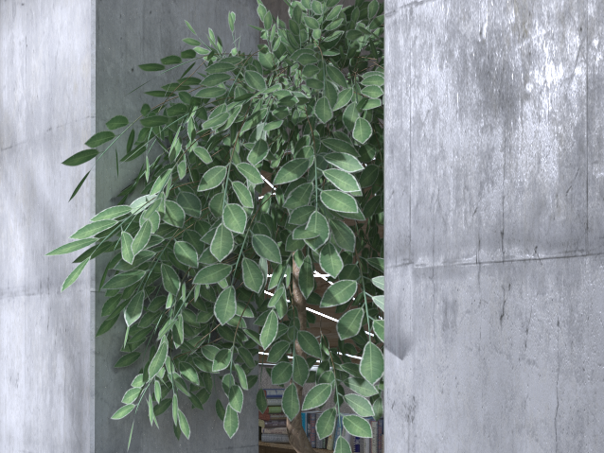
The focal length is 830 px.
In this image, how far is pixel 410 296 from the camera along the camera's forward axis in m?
1.18

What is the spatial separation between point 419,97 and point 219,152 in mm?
598

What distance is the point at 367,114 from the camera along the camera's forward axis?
1523 mm

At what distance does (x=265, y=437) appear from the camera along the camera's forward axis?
5501 mm

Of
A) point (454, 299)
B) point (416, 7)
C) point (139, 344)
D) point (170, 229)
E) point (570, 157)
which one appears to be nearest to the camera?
point (570, 157)

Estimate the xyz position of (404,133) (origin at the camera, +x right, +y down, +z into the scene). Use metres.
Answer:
(0.14, -0.13, 1.21)

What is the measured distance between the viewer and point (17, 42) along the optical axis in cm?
199

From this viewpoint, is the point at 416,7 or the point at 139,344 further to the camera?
the point at 139,344

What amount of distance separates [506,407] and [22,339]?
1.22m

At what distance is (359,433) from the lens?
4.20 feet

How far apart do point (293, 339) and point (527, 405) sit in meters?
0.42

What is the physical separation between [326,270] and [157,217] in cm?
33

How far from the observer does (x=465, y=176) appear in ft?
3.75

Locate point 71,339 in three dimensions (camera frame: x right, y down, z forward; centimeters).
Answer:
(-50, 24, 174)

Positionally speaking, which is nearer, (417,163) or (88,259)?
(417,163)

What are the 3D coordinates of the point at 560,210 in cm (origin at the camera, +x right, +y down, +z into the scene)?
(31, -2, 105)

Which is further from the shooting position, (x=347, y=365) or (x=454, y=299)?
(x=347, y=365)

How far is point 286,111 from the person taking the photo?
1.35 meters

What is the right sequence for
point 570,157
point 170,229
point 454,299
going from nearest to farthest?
point 570,157
point 454,299
point 170,229

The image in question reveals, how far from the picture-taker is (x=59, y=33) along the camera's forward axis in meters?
1.87

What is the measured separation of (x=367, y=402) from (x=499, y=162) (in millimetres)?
433

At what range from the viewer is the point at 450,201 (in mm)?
1154

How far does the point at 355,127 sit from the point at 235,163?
20 centimetres
